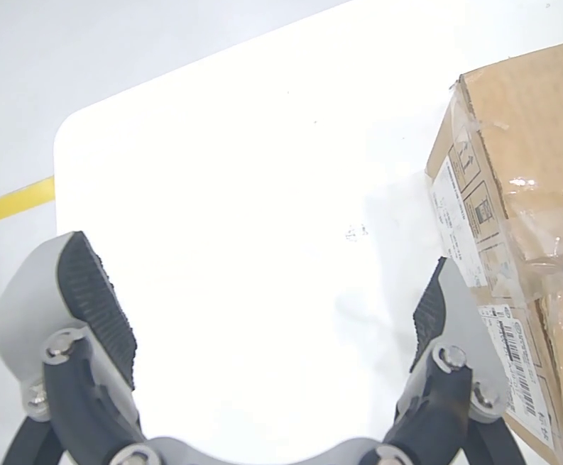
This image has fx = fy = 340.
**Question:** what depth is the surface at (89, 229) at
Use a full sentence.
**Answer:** In this image, the depth of the surface at (89, 229) is roughly 46.1 cm.

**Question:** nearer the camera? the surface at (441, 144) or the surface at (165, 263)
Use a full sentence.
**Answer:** Comparing the surface at (441, 144) with the surface at (165, 263), the nearer to the camera is the surface at (441, 144).

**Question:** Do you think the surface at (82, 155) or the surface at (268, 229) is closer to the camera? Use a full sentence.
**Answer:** The surface at (82, 155) and the surface at (268, 229) differ in depth, and the closer of them is the surface at (268, 229).

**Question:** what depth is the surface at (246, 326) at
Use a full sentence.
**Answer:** Along the camera's viewing axis, the surface at (246, 326) is 38.3 cm out.

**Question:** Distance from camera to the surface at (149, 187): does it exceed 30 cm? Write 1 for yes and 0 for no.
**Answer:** 1

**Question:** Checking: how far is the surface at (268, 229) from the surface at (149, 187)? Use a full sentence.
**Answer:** The surface at (149, 187) lies at a distance from the surface at (268, 229) of about 17.9 cm.

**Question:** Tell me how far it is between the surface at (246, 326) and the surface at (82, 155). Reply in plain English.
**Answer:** Straight-line distance, the surface at (246, 326) to the surface at (82, 155): 35.4 cm.

